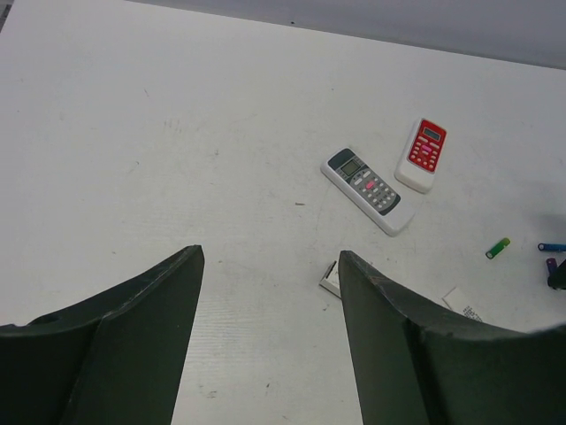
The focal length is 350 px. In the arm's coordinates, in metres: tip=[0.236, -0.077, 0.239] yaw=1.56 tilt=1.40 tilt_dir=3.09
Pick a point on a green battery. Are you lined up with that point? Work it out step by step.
Green battery: pixel (504, 243)
Spot straight below the gripper: (226, 343)
Gap right in the picture ≈ 0.359 m
Gap up in the picture ≈ 0.142 m
Picture right, in the arm's axes = (cos(yaw), sin(yaw)) = (cos(1.56), sin(1.56)) = (0.011, 1.000)
Picture up, in the arm's axes = (-sin(yaw), cos(yaw)) = (-1.000, 0.011)
Move = gap right × picture right + gap up × picture up = 0.359 × (0.011, 1.000) + 0.142 × (-1.000, 0.011) = (-0.138, 0.361) m
Target = tip + move = (0.236, -0.077) + (-0.138, 0.361) = (0.098, 0.284) m
Length of the move = √((-0.138)² + 0.361²) = 0.386 m
Lined up (within 0.02 m)? 0.386 ≥ 0.02, so no
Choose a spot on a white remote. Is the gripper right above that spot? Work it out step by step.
White remote: pixel (392, 212)
Spot straight below the gripper: (226, 343)
Gap right in the picture ≈ 0.192 m
Gap up in the picture ≈ 0.162 m
Picture right, in the arm's axes = (cos(yaw), sin(yaw)) = (cos(1.56), sin(1.56)) = (0.011, 1.000)
Picture up, in the arm's axes = (-sin(yaw), cos(yaw)) = (-1.000, 0.011)
Move = gap right × picture right + gap up × picture up = 0.192 × (0.011, 1.000) + 0.162 × (-1.000, 0.011) = (-0.160, 0.194) m
Target = tip + move = (0.236, -0.077) + (-0.160, 0.194) = (0.076, 0.117) m
Length of the move = √((-0.160)² + 0.194²) = 0.251 m
Lined up (within 0.02 m)? 0.251 ≥ 0.02, so no
